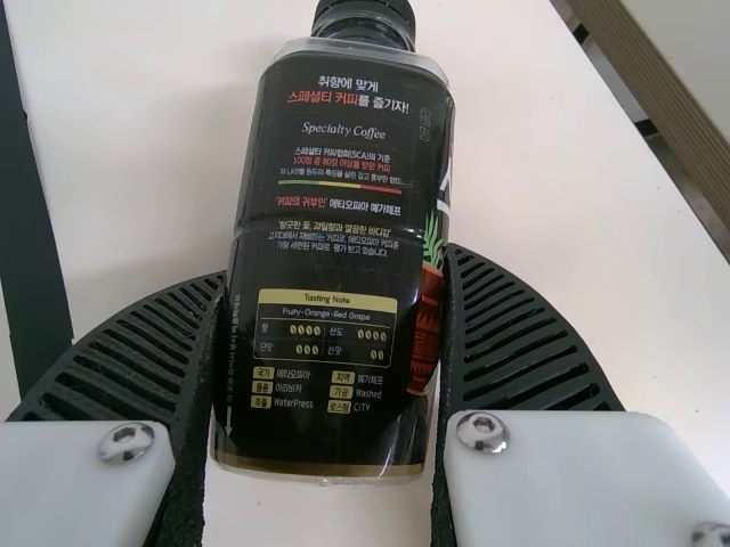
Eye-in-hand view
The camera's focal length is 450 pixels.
Query: How far away does the point at [446, 149] sit from the point where this was shot?
Result: I'd say 0.115 meters.
Query: Camera distance of the point at [286, 457]?
Result: Looks like 0.094 meters.
Query: Depth to the point at [567, 129], please.
Result: Roughly 0.243 meters from the viewpoint.
Query: Between the point at [116, 189] and the point at [527, 198], how much farther out is the latter?
Result: The point at [527, 198] is 0.037 meters farther back.
Query: please estimate depth for the point at [151, 400]
Result: It's about 0.078 meters away.
